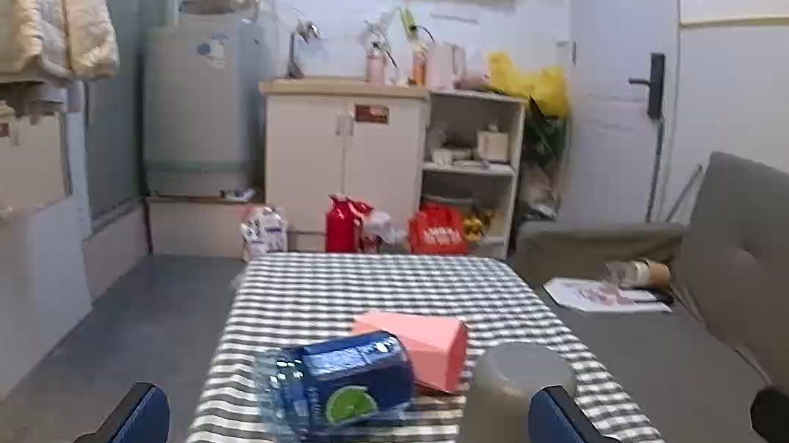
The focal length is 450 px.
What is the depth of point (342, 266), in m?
0.65
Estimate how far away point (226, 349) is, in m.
0.44
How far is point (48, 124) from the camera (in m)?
1.16
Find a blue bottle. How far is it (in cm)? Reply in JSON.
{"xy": [317, 389], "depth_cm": 30.1}
